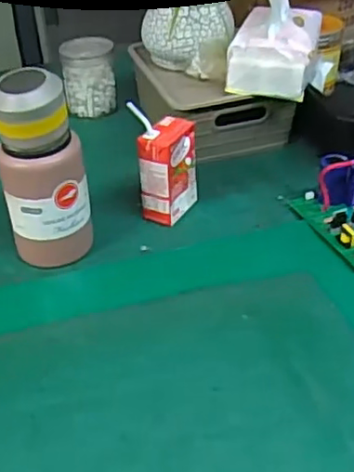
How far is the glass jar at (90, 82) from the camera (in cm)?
95.1
